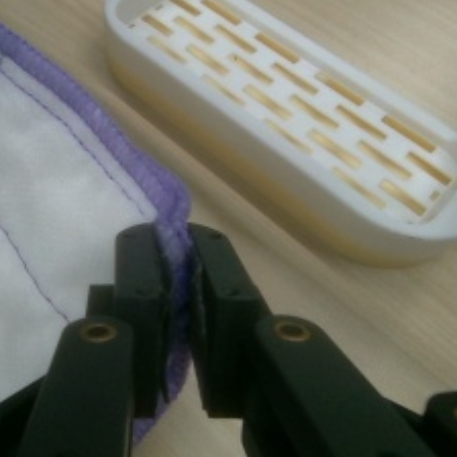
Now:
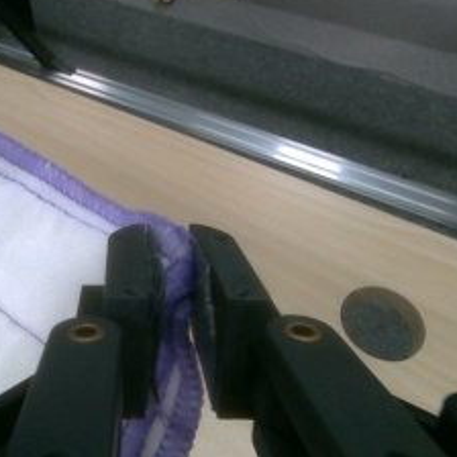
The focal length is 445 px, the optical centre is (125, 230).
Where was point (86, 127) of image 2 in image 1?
out of view
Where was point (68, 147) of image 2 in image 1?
out of view
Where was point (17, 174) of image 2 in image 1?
moved
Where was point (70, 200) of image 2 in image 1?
moved
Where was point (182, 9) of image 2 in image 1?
out of view
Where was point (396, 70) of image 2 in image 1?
out of view
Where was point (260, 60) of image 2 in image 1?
out of view
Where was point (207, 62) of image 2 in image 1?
out of view
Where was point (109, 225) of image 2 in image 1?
moved
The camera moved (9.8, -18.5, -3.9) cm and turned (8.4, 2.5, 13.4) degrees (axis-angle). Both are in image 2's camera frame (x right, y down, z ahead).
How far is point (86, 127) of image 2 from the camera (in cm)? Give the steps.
Match in image 1: out of view, so can't triangulate
Depth by eye ≈ 39.1 cm
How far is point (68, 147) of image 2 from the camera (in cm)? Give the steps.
Match in image 1: out of view, so can't triangulate
Depth by eye ≈ 37.9 cm
